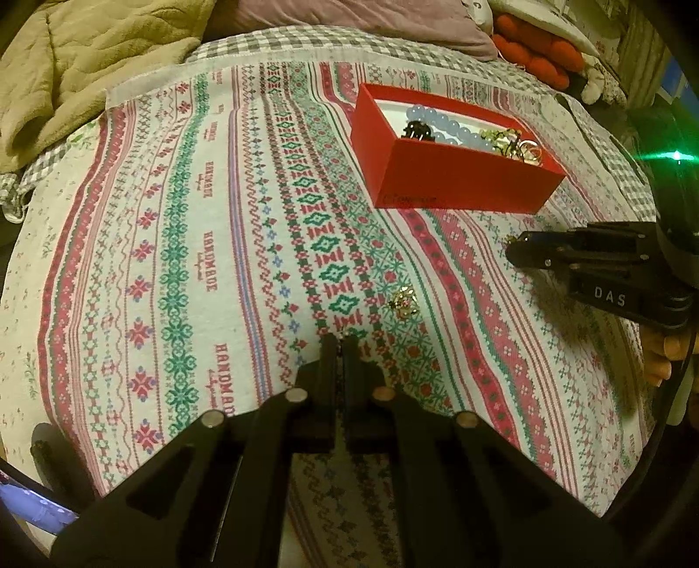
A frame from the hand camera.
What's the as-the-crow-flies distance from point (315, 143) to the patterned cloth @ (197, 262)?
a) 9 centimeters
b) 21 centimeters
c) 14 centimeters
c
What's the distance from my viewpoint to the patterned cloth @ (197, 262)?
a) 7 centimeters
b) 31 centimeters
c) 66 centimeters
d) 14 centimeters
d
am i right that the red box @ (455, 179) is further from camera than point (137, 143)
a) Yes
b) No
b
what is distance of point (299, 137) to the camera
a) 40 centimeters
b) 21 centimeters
b
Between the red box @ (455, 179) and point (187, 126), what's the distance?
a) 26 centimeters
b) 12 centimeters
a
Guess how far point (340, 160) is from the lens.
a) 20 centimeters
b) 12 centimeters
a
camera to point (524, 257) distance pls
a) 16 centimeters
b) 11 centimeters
a
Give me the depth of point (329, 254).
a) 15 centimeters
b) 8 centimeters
a
